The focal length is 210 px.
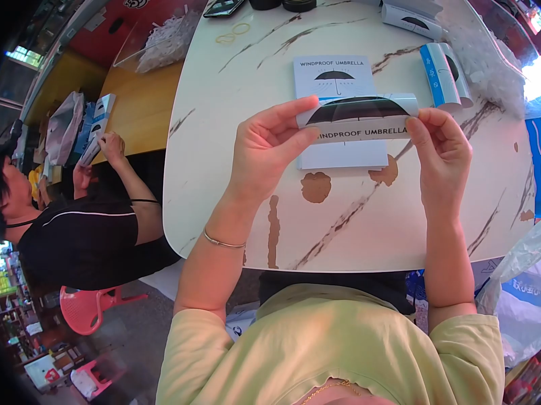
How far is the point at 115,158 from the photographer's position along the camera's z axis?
0.468 m

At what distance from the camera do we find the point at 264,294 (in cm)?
46.4

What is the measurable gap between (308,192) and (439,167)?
6.77 inches

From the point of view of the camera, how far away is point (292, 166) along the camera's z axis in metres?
0.282

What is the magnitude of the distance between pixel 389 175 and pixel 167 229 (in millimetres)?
364

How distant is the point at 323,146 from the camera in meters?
0.261

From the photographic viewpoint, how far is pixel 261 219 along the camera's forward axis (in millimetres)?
292

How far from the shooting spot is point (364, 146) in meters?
0.252

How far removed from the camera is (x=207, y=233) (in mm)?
243

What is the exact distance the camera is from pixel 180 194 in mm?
320

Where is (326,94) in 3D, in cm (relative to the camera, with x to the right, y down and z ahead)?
(7.8, -15.8, 26.4)

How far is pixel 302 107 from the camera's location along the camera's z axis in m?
0.181

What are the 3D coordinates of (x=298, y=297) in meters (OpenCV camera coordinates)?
(0.050, 0.177, 0.356)

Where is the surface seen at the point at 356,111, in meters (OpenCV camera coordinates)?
(0.079, -0.085, 0.167)

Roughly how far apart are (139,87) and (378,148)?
2.589ft

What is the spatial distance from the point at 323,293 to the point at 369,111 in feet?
1.003

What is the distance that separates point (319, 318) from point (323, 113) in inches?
9.16
